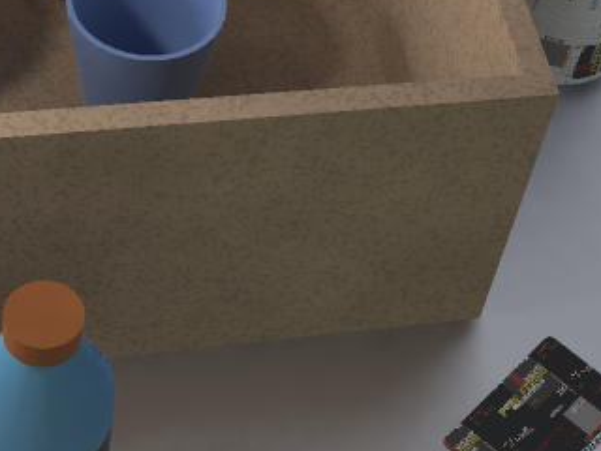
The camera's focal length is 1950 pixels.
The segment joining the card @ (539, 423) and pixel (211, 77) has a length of 25 cm.
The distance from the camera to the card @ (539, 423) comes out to 92 cm.
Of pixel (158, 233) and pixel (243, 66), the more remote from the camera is pixel (243, 66).
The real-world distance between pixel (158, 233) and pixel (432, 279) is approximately 15 cm.
